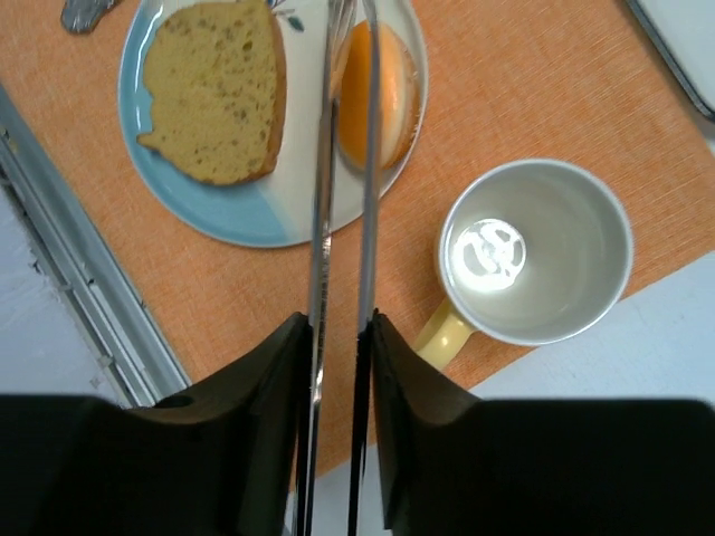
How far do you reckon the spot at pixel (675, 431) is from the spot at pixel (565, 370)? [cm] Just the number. 28.3
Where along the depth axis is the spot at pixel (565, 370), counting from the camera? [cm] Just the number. 28.6
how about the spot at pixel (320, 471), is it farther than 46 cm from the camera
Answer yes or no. No
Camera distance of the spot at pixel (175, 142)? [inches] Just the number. 10.8
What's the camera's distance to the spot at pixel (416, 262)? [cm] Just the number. 29.1
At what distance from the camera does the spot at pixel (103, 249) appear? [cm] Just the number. 32.3
